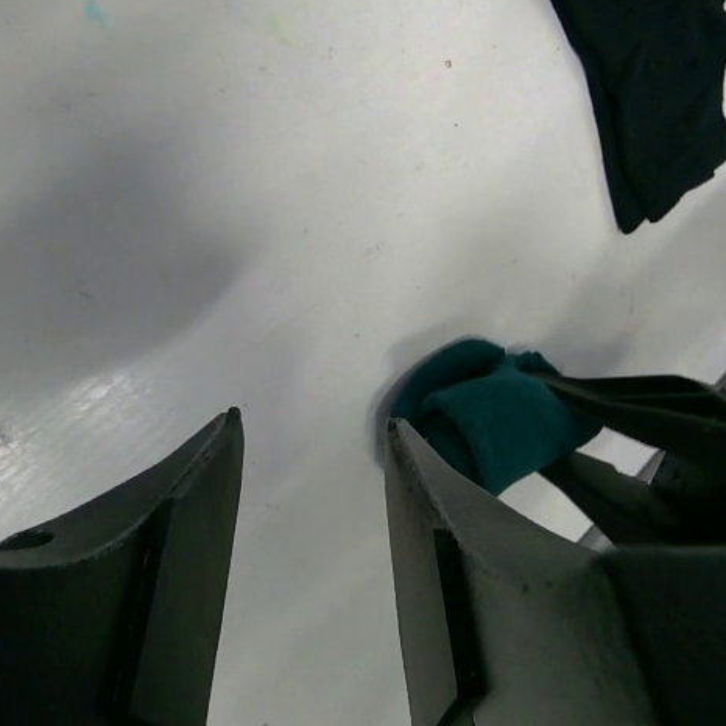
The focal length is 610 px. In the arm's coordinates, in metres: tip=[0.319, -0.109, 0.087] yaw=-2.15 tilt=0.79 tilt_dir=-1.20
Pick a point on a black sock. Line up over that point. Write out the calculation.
Black sock: at (653, 41)
Where the gripper would land: (209, 354)
Error right in the picture: about 0.215 m
Error up in the picture: about 0.125 m
Picture right, in the arm's axes = (cos(yaw), sin(yaw)) = (cos(-2.15), sin(-2.15)) = (-0.547, -0.837)
Picture up, in the arm's axes = (-sin(yaw), cos(yaw)) = (0.837, -0.547)
Move = error right * picture right + error up * picture up = 0.215 * (-0.547, -0.837) + 0.125 * (0.837, -0.547) = (-0.013, -0.248) m
Target = tip + move = (0.319, -0.109) + (-0.013, -0.248) = (0.306, -0.357) m
Distance to move = sqrt((-0.013)^2 + (-0.248)^2) = 0.248 m
Lined up before the move (within 0.02 m)? 0.248 >= 0.02, so no
